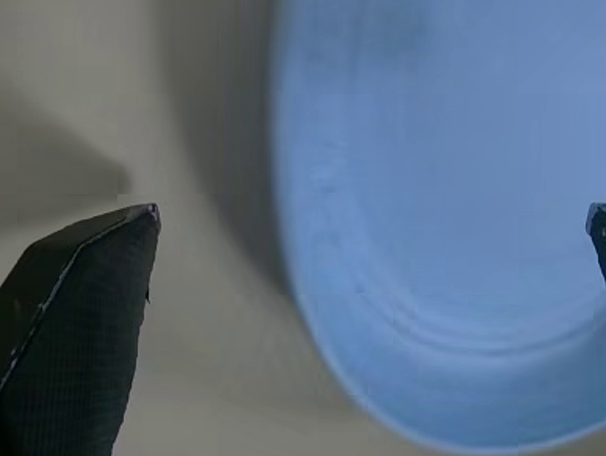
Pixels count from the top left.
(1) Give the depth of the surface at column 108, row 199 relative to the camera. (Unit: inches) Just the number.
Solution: 4.3
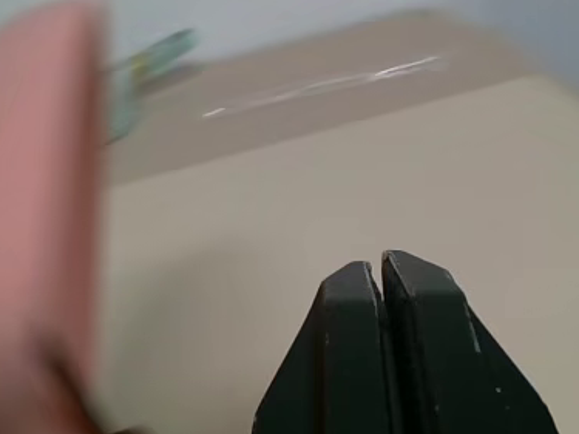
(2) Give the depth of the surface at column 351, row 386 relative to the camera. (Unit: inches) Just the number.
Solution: 2.5
